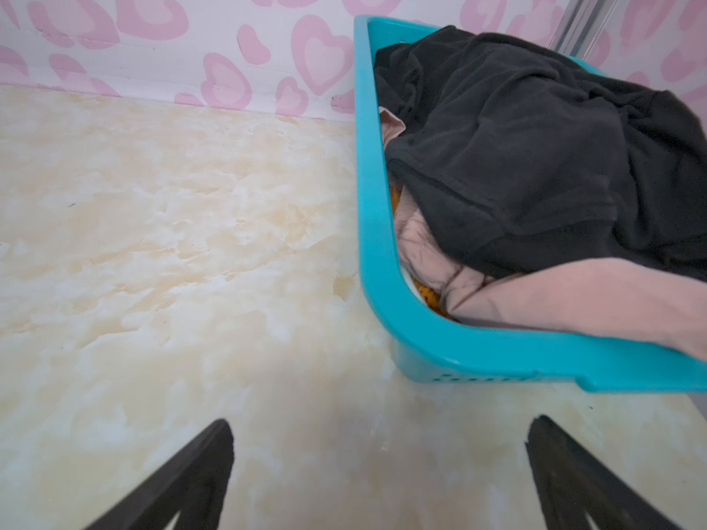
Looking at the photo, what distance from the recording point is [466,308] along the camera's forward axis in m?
0.109

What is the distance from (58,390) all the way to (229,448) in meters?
0.126

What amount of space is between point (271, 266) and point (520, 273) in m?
0.168

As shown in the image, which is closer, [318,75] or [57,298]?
[57,298]

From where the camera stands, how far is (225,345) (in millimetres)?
183

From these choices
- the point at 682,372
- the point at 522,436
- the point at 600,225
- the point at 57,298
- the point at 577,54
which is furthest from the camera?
the point at 577,54

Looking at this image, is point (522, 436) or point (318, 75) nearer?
point (522, 436)

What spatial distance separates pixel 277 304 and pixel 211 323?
40 millimetres

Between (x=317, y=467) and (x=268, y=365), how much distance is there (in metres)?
0.058

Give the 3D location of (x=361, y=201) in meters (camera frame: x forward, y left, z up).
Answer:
(0.115, -0.004, 0.023)

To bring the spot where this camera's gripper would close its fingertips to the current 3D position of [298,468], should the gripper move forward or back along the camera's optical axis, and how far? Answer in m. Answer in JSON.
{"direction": "forward", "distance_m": 0.054}

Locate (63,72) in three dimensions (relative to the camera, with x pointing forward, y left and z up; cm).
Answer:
(35.2, 31.4, 19.7)

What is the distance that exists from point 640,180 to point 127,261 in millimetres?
319

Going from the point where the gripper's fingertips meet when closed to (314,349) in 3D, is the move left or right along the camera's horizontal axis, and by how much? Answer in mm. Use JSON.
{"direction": "left", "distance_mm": 31}

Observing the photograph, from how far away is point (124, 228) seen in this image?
0.762 ft

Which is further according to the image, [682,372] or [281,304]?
[281,304]

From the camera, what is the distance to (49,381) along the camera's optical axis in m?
0.164

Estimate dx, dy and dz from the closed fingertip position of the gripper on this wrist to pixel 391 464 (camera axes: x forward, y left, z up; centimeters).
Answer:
(5.7, -1.3, -4.6)

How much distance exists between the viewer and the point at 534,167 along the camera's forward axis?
0.125m

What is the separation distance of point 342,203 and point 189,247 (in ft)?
0.416

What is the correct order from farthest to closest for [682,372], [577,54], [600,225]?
[577,54] > [600,225] > [682,372]

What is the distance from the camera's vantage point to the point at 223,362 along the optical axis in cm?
17.7

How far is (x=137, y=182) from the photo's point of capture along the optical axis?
0.264 metres

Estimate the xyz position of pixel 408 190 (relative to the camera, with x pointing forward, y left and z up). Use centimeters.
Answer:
(13.6, -2.6, 3.2)

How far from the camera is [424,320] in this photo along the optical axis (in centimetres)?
8.5

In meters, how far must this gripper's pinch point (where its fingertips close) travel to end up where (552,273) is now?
0.079

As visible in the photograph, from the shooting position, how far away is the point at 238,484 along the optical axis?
14.2cm
